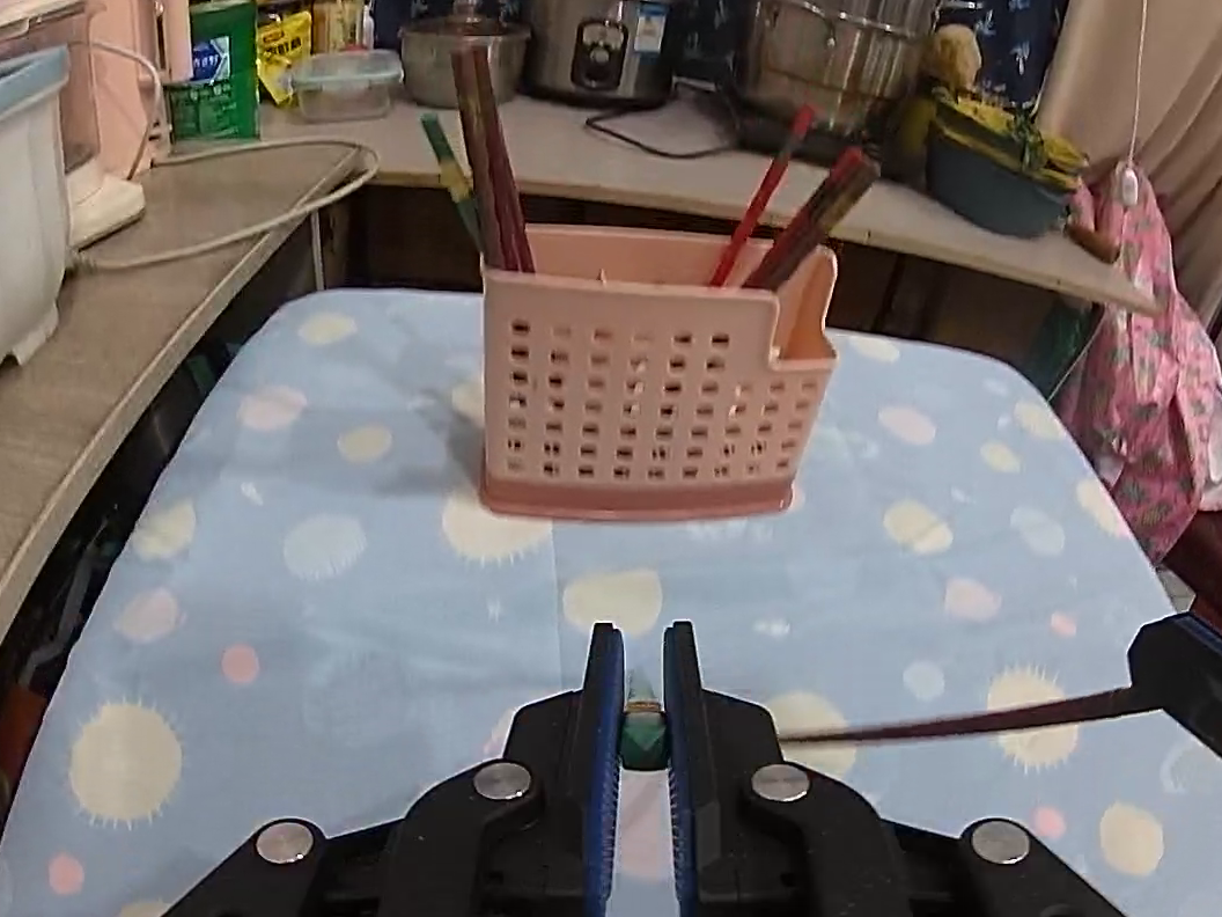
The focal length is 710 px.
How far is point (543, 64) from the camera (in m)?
0.907
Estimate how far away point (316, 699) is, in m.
0.286
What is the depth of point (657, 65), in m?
0.929
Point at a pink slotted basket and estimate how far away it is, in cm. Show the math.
Position in the image: (642, 393)
Edge pixels: (485, 371), (828, 377)
Size in the image = sqrt((828 - 485)**2 + (377 - 371)**2) = 343 px
Actual size ~ 17.7 cm
Distance from the camera = focal length * actual size / size in the image = 710 * 17.7 / 343 = 36.6 cm
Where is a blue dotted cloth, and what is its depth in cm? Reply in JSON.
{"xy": [315, 633], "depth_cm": 31.2}
